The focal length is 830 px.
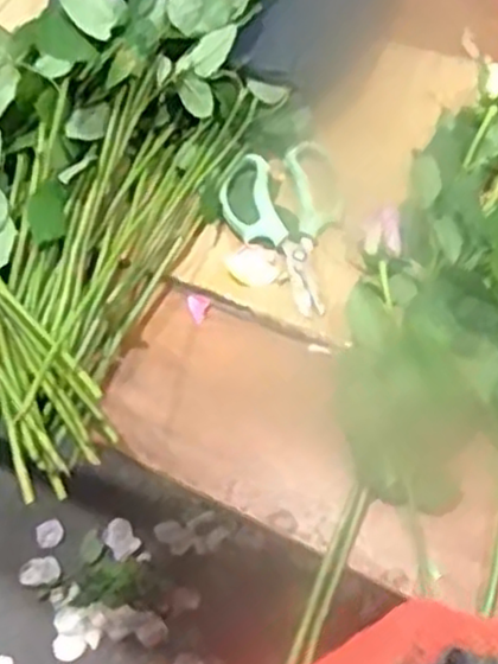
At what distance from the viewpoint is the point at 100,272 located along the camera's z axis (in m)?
0.669

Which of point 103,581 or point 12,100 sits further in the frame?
point 103,581

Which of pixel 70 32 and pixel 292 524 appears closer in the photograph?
pixel 292 524

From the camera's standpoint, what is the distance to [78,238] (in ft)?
2.217

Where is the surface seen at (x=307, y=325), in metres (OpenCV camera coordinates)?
(0.045, -0.004, 0.633)

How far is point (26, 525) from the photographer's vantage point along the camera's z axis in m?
1.369

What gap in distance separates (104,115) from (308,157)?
168 mm

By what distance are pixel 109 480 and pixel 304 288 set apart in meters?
0.804

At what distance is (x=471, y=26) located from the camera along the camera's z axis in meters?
0.780

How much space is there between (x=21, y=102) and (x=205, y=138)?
0.145 meters

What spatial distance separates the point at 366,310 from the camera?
24.43 inches

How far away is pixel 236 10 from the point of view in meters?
0.735

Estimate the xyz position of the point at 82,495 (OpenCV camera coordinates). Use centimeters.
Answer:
(-26.6, 26.6, 137.0)

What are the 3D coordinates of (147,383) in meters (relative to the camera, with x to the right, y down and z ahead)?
(-0.075, 0.040, 0.639)

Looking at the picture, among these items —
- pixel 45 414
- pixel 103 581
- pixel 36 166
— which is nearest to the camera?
pixel 45 414

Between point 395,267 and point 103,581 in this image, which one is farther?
point 103,581

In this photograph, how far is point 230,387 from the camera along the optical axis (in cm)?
62.8

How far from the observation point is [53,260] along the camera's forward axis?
0.670m

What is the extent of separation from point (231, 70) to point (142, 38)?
0.075m

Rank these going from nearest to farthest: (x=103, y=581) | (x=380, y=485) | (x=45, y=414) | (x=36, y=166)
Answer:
(x=380, y=485), (x=45, y=414), (x=36, y=166), (x=103, y=581)

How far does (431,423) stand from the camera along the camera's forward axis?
22.15 inches

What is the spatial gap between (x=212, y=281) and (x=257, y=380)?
0.094 meters

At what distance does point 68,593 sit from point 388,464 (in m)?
0.874
